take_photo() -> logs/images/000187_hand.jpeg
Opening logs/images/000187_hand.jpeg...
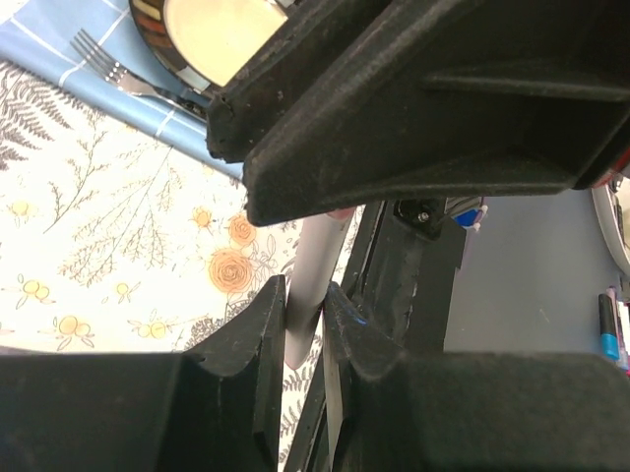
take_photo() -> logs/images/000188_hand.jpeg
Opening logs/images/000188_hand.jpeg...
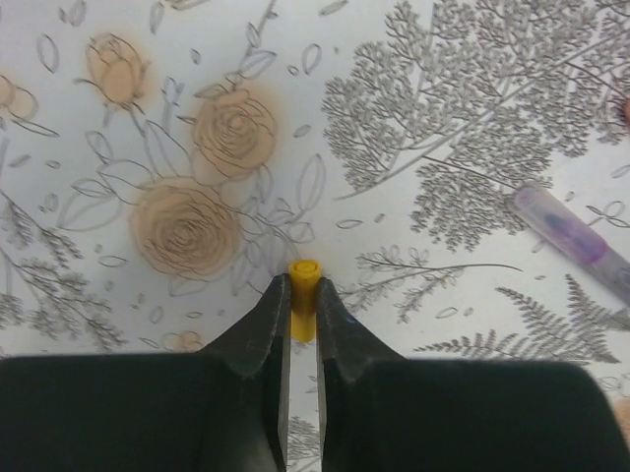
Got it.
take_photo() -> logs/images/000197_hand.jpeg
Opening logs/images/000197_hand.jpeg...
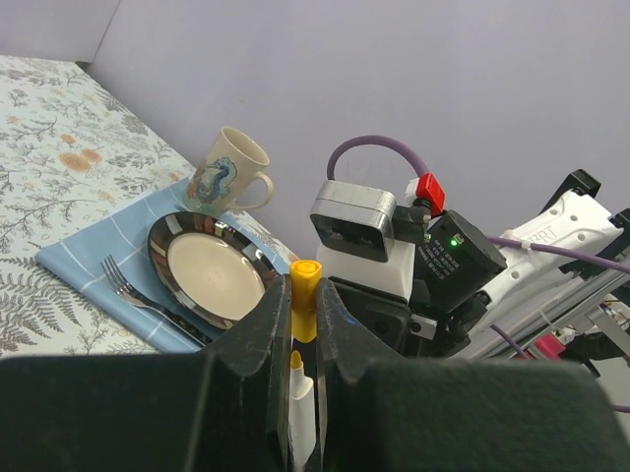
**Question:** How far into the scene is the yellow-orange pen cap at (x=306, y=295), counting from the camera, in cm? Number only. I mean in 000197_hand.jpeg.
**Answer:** 14.1

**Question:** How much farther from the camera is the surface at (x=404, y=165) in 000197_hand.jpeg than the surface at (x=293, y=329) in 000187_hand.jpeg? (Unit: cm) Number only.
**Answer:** 60.6

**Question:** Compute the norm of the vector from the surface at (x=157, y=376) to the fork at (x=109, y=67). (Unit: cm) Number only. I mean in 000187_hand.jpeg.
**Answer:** 38.7

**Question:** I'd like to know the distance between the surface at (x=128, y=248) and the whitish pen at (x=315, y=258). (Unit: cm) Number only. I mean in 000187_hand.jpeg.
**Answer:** 24.1

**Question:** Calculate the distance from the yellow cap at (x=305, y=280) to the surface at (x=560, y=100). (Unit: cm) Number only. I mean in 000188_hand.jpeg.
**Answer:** 10.6

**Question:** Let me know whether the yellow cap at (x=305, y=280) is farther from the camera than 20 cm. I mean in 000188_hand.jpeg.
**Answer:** Nope.

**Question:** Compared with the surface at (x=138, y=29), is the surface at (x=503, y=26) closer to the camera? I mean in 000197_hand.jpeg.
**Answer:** Yep.

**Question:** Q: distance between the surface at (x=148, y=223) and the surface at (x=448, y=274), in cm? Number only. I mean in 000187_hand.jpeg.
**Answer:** 34.8

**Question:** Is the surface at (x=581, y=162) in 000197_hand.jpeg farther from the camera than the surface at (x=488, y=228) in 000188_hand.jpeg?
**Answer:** Yep.

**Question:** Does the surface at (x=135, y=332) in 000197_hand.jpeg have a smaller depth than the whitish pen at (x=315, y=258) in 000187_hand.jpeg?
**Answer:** Nope.

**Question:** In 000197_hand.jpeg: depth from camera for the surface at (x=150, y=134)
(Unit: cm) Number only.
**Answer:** 74.1

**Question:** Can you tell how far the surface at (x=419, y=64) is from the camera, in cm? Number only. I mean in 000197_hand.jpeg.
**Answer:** 67.8

